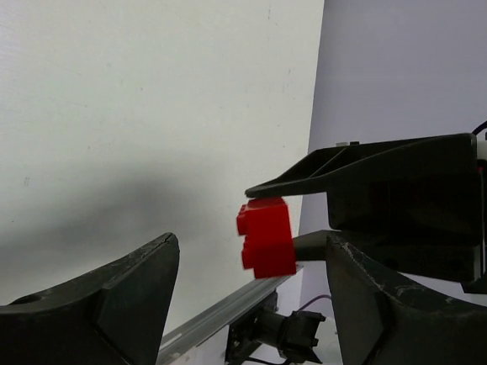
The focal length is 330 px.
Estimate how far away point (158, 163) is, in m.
0.362
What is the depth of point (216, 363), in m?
0.550
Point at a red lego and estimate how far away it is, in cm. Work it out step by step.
Position in the image: (267, 254)
Edges: (244, 241), (291, 234)
Apparent size = sqrt((291 - 244)^2 + (241 - 234)^2) = 48 px
Physical size: about 2.3 cm
Depth = focal length * physical size / apparent size = 330 * 2.3 / 48 = 15.8 cm
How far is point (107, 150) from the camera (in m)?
0.301
